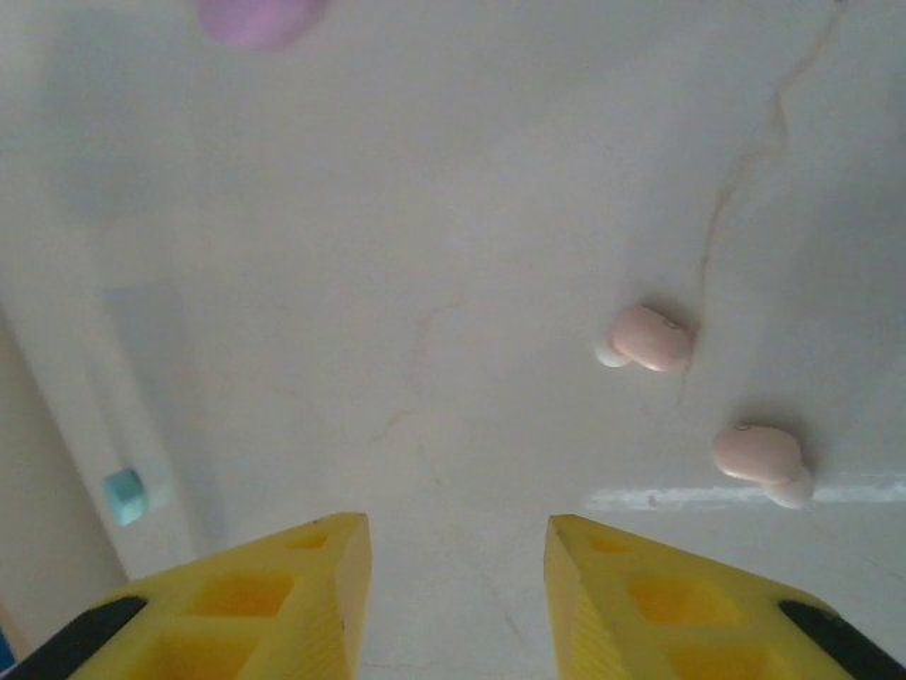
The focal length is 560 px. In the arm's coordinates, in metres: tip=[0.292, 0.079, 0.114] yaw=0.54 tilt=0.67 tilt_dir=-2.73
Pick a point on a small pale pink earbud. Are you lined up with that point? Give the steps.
Small pale pink earbud: at (646, 339)
Where the gripper would land if lowered vertically: (655, 360)
Error right in the picture ≈ -0.004 m
Error up in the picture ≈ 0.006 m
Picture right, in the arm's axes = (cos(yaw), sin(yaw)) = (cos(0.54), sin(0.54)) = (0.858, 0.514)
Picture up, in the arm's axes = (-sin(yaw), cos(yaw)) = (-0.514, 0.858)
Move = error right · picture right + error up · picture up = -0.004 · (0.858, 0.514) + 0.006 · (-0.514, 0.858) = (-0.007, 0.003) m
Target = tip + move = (0.292, 0.079) + (-0.007, 0.003) = (0.285, 0.082) m
Length of the move = √((-0.007)² + 0.003²) = 0.008 m
Lined up (within 0.02 m)? 0.008 < 0.02, so yes
